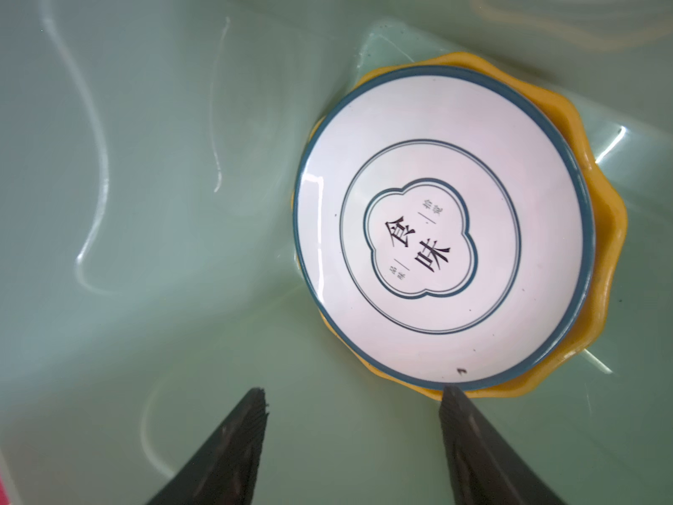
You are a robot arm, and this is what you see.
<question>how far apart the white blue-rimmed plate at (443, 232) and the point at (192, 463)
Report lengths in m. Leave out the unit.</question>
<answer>0.147</answer>
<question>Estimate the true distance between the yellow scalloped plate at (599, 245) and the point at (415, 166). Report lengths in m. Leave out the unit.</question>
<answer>0.095</answer>
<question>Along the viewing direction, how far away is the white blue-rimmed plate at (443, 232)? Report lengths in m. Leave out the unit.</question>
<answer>0.165</answer>
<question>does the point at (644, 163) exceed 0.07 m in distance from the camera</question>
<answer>yes</answer>
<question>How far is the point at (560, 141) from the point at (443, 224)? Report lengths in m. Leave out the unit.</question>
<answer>0.066</answer>
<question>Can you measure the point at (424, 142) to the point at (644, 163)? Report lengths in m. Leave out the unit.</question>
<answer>0.101</answer>
